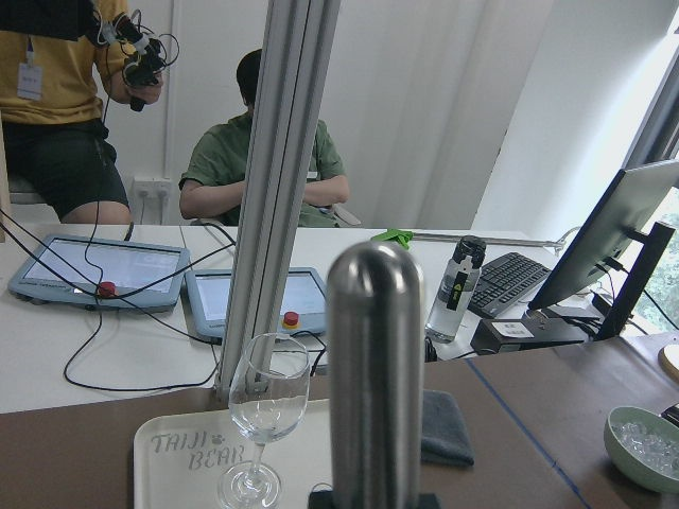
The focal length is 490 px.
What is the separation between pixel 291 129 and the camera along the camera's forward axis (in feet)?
1.644

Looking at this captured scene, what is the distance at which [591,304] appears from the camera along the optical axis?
4.451 feet

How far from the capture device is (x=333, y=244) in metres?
1.383

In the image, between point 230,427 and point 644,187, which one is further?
point 644,187

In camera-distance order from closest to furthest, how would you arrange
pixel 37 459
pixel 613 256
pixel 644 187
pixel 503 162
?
1. pixel 37 459
2. pixel 644 187
3. pixel 613 256
4. pixel 503 162

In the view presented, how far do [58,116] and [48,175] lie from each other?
0.191 meters

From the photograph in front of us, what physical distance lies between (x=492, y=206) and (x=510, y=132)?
377 millimetres

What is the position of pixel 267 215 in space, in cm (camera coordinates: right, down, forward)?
(-7.9, -4.5, 53.9)

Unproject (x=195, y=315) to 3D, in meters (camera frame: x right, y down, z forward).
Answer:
(-0.274, 0.111, 0.939)

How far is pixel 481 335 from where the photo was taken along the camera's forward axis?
105.6 centimetres

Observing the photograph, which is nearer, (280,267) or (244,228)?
(244,228)

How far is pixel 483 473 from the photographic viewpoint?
2.125 feet

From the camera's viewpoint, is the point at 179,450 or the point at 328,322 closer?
the point at 328,322

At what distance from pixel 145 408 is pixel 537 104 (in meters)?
2.172

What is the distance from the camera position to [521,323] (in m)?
1.082

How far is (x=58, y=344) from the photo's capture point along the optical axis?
2.739 feet

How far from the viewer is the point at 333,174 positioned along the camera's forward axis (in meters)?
1.747

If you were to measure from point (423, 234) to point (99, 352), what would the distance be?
100.6 cm

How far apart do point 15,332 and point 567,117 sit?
7.800ft

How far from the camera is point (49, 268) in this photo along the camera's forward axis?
3.169 ft

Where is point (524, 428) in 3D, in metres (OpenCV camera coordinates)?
(0.276, 0.257, 0.737)

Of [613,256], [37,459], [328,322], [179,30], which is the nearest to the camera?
[328,322]

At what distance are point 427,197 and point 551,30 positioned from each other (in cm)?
98.2
